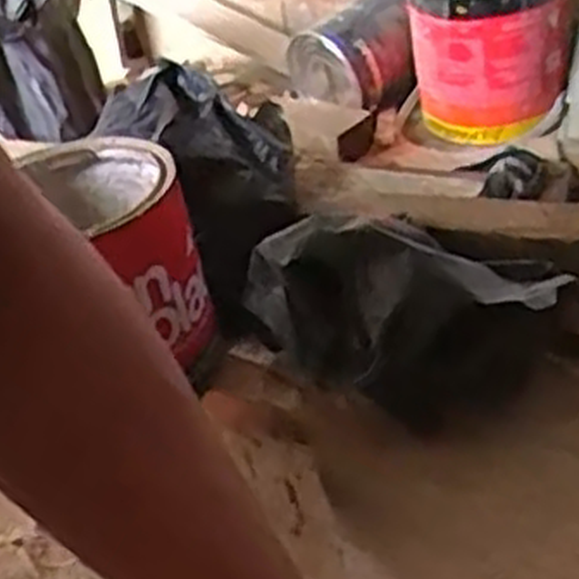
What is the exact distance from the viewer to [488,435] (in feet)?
2.09

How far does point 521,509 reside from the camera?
1.931 feet

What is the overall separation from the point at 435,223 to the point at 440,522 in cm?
25.7

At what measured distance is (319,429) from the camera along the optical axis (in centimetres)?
63.9

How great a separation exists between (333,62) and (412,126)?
133mm

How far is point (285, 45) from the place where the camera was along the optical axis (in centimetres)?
114.5

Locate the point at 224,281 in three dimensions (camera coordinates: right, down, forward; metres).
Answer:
(-0.048, -0.006, 0.746)

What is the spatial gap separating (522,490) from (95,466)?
0.35m

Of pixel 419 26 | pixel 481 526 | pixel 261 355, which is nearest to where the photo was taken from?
pixel 481 526

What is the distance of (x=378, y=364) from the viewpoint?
0.63 m

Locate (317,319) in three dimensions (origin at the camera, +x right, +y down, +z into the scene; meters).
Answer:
(0.018, 0.019, 0.606)

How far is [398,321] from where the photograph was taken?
24.30 inches

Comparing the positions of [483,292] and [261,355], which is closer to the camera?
[483,292]

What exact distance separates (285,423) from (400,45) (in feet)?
1.84

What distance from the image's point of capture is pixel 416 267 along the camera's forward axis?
603mm

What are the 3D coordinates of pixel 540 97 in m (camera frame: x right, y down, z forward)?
(0.245, -0.187, 0.961)

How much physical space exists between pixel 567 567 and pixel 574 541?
1.9cm

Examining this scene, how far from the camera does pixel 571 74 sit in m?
1.03

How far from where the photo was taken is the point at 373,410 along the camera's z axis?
0.65 m

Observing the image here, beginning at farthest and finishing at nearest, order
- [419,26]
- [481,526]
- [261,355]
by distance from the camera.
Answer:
[419,26], [261,355], [481,526]

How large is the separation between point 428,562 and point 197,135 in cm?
36.8

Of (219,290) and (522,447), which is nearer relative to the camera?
(522,447)

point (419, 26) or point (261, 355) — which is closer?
point (261, 355)
